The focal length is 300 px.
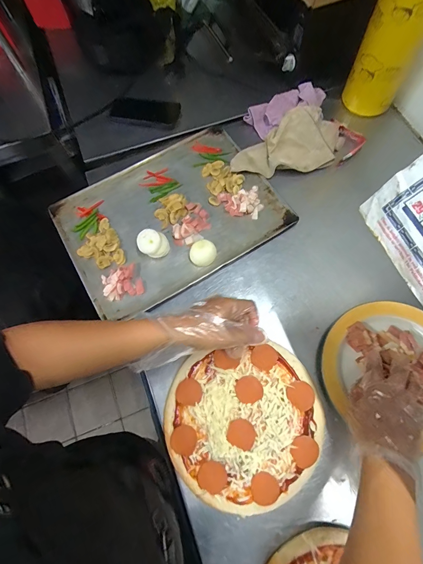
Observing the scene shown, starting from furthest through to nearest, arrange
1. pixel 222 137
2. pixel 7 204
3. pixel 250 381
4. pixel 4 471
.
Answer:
pixel 7 204 → pixel 222 137 → pixel 250 381 → pixel 4 471

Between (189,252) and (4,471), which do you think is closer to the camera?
(4,471)

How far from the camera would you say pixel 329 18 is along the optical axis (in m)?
0.69

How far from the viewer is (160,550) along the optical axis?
32.3cm

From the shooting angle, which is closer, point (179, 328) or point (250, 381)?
point (179, 328)

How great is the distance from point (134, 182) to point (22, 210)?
24.73 inches

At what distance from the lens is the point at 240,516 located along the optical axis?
46.2cm

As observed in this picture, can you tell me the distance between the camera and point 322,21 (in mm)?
696

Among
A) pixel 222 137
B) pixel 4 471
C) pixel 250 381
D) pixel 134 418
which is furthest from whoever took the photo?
pixel 134 418

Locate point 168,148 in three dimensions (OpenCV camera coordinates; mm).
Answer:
(-104, -324, 719)

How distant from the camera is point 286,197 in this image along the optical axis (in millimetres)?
655

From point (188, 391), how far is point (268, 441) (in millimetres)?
150

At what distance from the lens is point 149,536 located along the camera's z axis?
32.3cm

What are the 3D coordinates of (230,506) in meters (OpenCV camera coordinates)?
(0.029, 0.350, 0.462)

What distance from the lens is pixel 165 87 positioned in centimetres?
83.8

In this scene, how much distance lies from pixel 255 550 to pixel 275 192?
648mm

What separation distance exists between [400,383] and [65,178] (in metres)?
1.12

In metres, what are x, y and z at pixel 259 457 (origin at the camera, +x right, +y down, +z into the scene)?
(0.075, 0.278, 0.469)

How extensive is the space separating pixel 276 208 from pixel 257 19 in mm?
522

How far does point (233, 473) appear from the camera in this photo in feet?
1.53

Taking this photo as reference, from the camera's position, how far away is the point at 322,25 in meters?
0.70

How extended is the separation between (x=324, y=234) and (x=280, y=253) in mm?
109

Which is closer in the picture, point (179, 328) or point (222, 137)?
point (179, 328)
